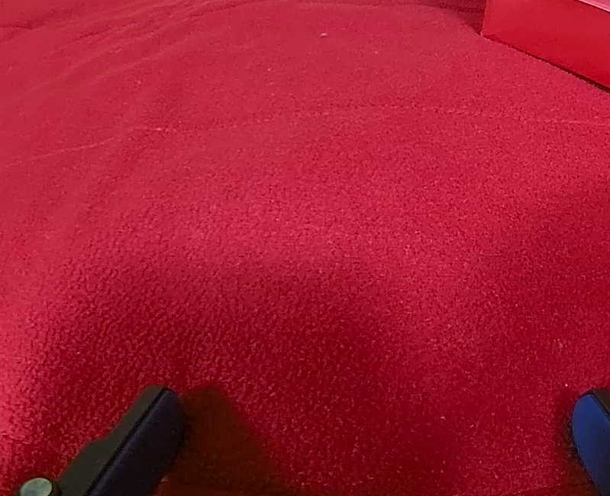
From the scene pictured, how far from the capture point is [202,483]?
0.098m

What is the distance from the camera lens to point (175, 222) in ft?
0.514

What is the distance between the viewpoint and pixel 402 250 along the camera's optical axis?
135mm

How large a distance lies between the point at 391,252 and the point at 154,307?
0.071 m

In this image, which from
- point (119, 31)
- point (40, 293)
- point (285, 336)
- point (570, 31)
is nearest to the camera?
point (285, 336)

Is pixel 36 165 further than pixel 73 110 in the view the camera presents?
No

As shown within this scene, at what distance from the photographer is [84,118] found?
228 mm

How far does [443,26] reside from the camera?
0.773 ft

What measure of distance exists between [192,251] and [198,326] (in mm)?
29

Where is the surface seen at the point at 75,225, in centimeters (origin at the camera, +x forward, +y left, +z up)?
(16.6, 8.9, 0.9)

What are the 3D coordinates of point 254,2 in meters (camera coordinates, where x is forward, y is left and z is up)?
(0.314, 0.043, 0.181)

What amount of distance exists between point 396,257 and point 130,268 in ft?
0.275

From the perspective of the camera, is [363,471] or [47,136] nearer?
[363,471]

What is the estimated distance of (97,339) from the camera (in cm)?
12.7

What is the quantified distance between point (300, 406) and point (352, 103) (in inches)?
5.19

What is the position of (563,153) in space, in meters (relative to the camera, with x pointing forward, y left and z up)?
(0.157, -0.097, 0.037)

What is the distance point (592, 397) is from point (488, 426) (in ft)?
0.083

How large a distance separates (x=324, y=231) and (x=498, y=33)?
15.8 centimetres

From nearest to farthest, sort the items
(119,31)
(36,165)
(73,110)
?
(36,165) → (73,110) → (119,31)

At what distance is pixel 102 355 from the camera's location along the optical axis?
0.123 metres

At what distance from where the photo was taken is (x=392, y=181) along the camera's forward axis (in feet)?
0.510

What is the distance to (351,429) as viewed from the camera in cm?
10.2

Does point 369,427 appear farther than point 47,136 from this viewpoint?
No
